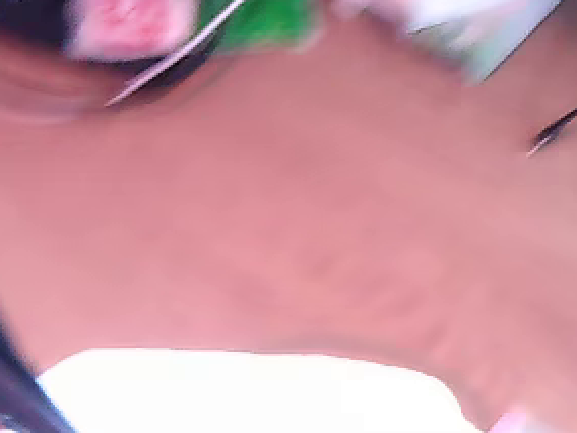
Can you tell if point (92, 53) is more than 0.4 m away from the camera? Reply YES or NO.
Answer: YES
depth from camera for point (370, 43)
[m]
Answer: 0.723
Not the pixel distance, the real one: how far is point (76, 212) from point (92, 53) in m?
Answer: 0.139
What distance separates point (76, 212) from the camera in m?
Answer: 0.680
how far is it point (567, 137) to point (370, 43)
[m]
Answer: 0.178
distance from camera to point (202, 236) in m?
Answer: 0.641
